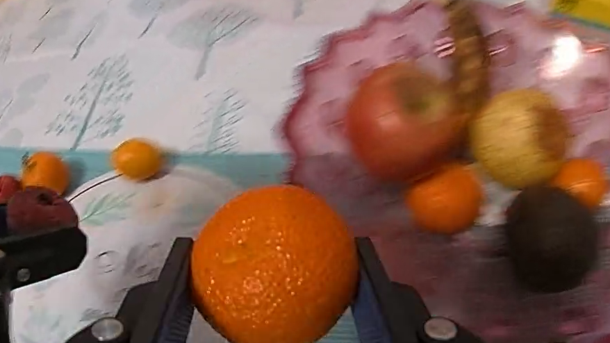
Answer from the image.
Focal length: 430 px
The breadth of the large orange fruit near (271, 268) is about 1.6 inches.
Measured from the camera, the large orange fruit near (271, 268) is 3.7 inches away.
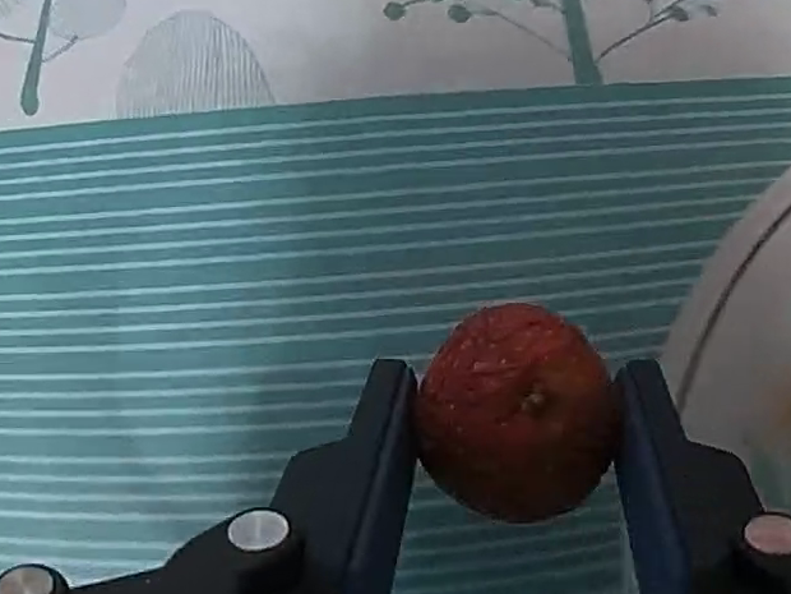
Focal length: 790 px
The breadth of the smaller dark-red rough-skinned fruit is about 1.2 inches.
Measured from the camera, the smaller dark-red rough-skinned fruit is 4.1 inches away.
